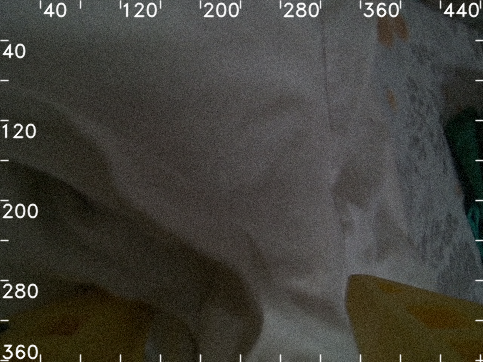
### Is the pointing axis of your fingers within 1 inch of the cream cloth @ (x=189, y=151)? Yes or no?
No

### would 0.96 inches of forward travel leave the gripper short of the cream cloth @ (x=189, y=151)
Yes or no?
Yes

